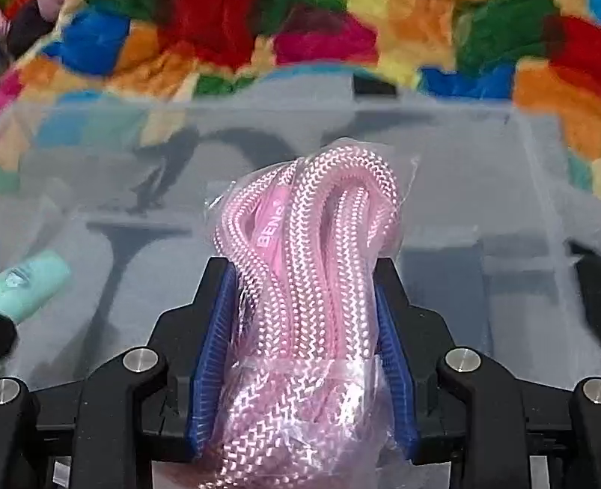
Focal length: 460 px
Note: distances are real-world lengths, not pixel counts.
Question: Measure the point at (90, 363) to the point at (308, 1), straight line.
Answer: roughly 556mm

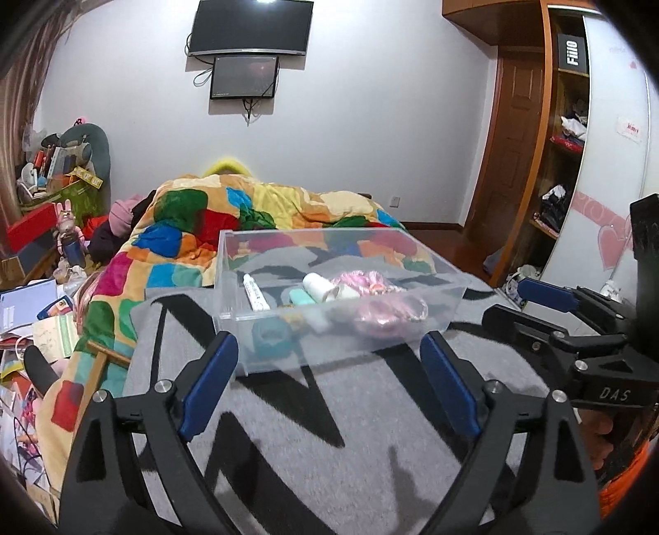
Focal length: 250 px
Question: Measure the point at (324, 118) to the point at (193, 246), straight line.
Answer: roughly 1350mm

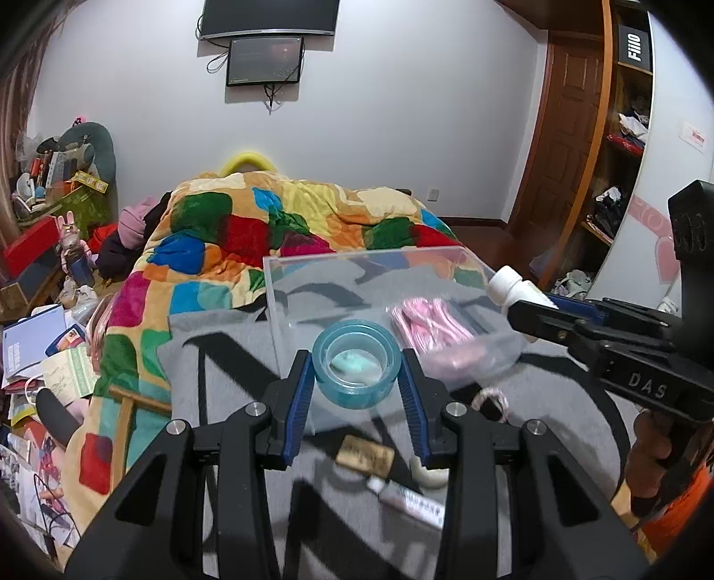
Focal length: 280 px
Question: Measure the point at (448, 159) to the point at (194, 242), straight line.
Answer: roughly 1848mm

